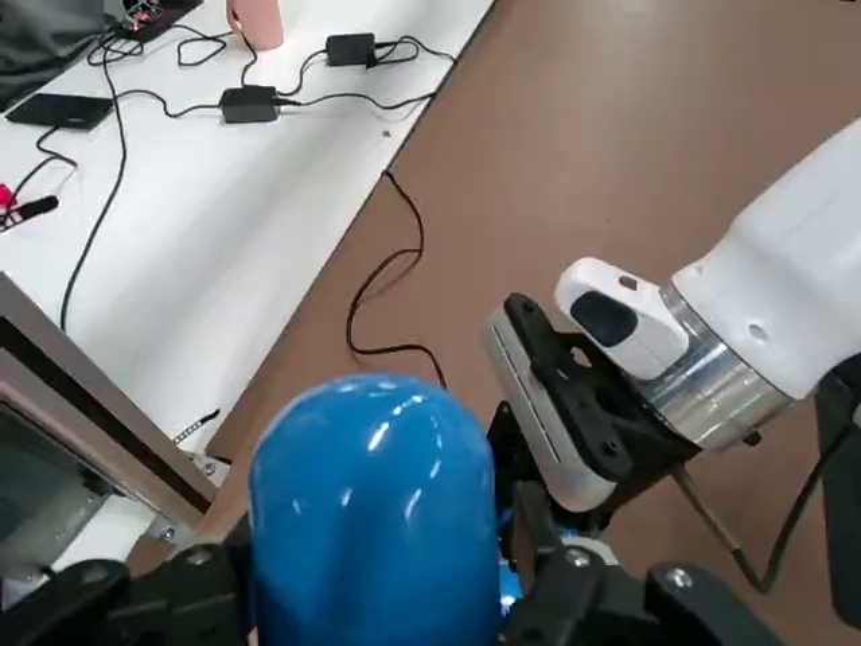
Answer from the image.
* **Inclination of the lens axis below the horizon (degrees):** 52°
